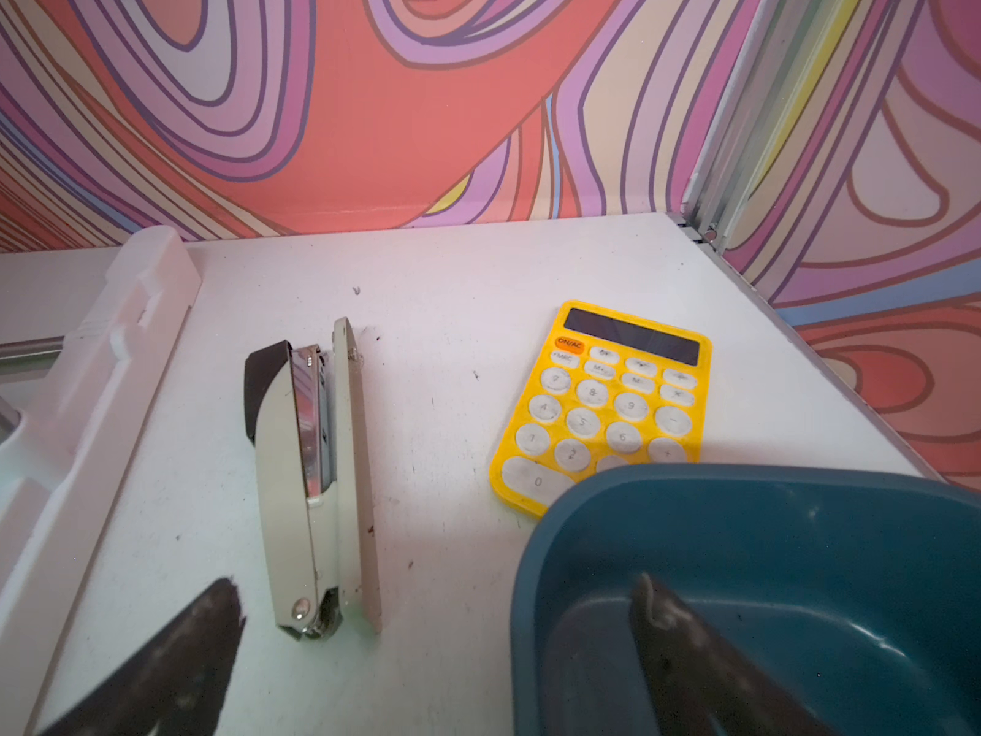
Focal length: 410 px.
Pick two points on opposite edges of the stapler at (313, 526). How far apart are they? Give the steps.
Real size ≈ 13.5 cm
Opposite edges: (300, 348), (322, 638)
Size in the image = √((322 − 300)² + (638 − 348)²) = 291 px
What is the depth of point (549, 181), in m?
0.398
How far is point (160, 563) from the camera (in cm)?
18.2
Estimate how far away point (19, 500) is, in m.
0.164
